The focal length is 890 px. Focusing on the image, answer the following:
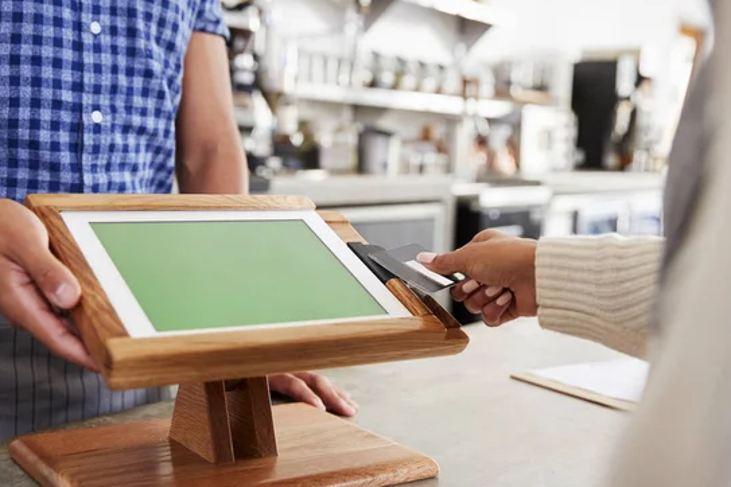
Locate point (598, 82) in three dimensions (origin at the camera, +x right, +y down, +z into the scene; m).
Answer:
(1.60, -1.10, 6.09)

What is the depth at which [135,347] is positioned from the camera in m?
0.67

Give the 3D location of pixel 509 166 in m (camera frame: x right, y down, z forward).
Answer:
(0.90, -0.48, 5.52)

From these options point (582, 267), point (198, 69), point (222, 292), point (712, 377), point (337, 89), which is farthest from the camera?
point (337, 89)

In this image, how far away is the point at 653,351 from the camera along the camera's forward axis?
0.42 m

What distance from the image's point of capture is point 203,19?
1462 millimetres

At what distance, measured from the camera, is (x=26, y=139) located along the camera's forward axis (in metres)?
1.22

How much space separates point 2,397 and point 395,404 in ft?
1.73

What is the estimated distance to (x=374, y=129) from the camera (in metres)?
4.35

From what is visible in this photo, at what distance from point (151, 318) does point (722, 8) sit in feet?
1.59

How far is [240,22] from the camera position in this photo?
141 inches

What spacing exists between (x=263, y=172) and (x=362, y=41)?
5.31 ft

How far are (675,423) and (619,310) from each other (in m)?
0.55

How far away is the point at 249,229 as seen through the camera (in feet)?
2.97

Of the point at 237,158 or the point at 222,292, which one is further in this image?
the point at 237,158

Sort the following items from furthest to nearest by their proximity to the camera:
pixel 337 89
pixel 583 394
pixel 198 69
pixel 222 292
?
pixel 337 89, pixel 198 69, pixel 583 394, pixel 222 292

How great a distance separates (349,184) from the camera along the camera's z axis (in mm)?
3352

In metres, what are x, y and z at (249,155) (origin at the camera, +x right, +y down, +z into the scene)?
(-0.44, -0.34, 3.42)

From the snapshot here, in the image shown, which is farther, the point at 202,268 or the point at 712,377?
the point at 202,268

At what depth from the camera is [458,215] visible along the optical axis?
4.10m

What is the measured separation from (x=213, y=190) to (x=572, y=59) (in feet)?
17.8

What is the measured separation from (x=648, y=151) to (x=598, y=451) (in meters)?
5.72

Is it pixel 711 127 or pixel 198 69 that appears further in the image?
pixel 198 69
